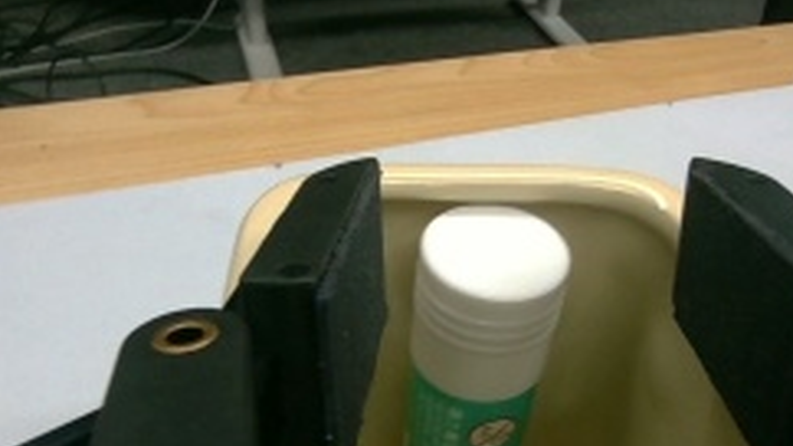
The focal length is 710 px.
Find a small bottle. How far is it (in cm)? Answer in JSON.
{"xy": [493, 254], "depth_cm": 12.0}
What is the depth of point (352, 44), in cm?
168.5
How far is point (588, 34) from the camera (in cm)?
185.5
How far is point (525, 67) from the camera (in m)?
0.416
